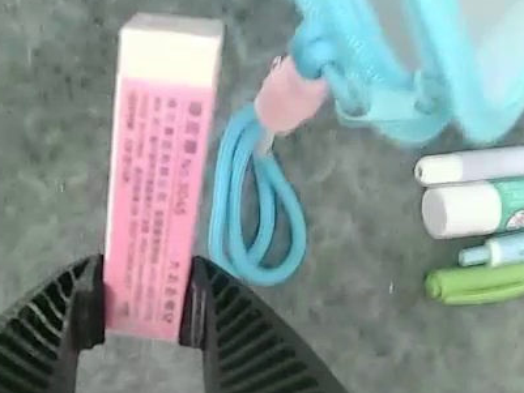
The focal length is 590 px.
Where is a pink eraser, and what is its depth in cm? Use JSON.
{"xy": [167, 54], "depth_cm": 10.3}
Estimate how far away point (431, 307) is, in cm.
23.9
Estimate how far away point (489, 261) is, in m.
0.23
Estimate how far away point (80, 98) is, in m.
0.22
